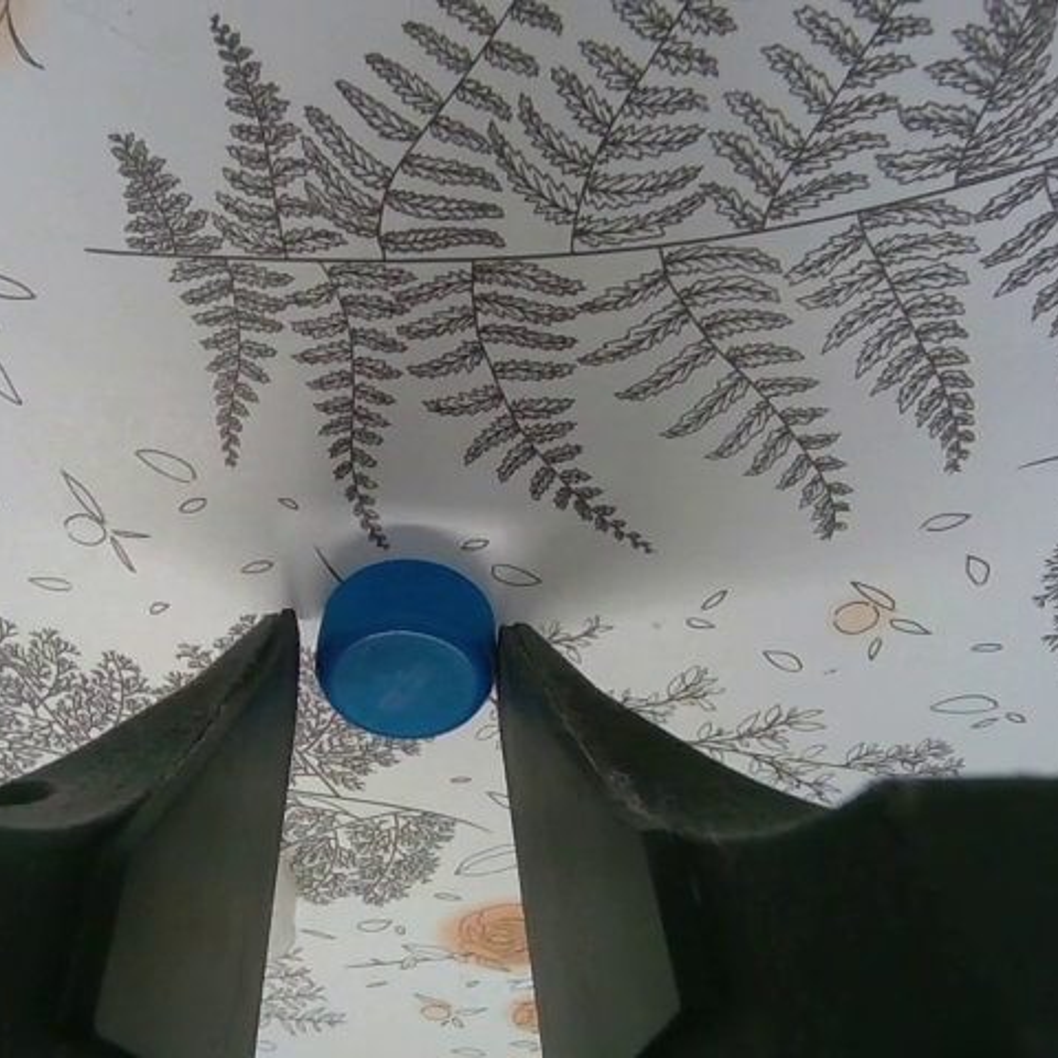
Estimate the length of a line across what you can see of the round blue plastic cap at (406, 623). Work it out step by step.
True size ~ 3.0 cm
Endpoints: (406, 560), (406, 737)
Apparent size = 737 - 560 = 177 px
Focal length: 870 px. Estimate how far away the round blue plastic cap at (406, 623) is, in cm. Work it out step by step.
Depth = focal length * true size / apparent size = 870 * 3.0 / 177 = 14.7 cm
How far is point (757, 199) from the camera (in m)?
0.110
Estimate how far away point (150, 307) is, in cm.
12.3
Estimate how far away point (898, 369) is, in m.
0.121
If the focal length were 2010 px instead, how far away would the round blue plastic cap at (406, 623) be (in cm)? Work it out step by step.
Depth = focal length * true size / apparent size = 2010 * 3.0 / 177 = 34.1 cm
